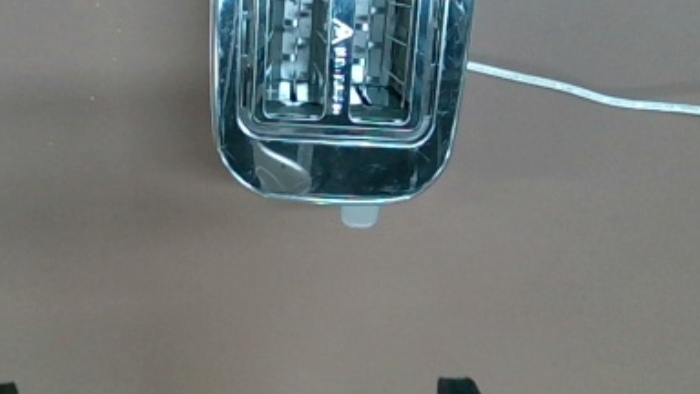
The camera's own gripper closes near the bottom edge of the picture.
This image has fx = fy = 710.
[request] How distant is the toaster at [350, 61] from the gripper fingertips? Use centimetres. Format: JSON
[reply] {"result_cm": 28}
